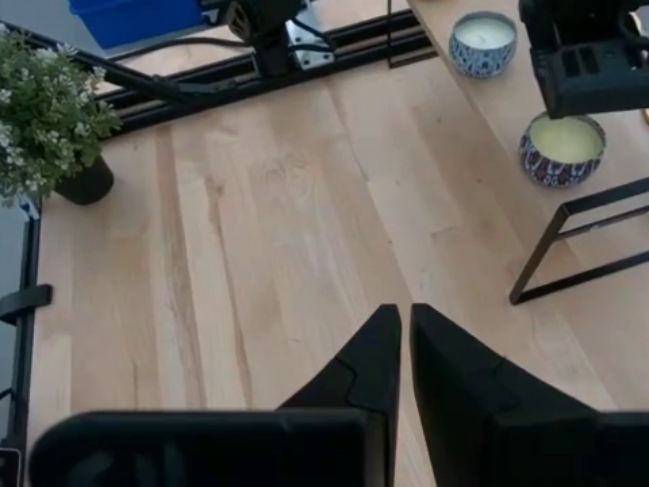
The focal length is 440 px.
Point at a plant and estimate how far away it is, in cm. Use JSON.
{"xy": [20, 122], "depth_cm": 43.4}
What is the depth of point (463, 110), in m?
0.607
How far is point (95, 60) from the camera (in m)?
0.529
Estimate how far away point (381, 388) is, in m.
0.063
